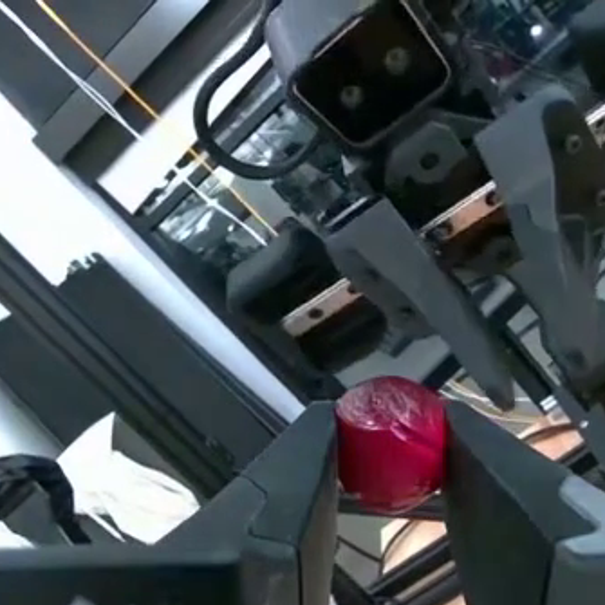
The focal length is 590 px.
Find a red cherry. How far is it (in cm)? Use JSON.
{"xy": [389, 412], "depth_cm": 9.6}
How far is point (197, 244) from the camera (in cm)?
374.0
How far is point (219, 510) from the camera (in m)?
0.065
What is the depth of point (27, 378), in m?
2.928
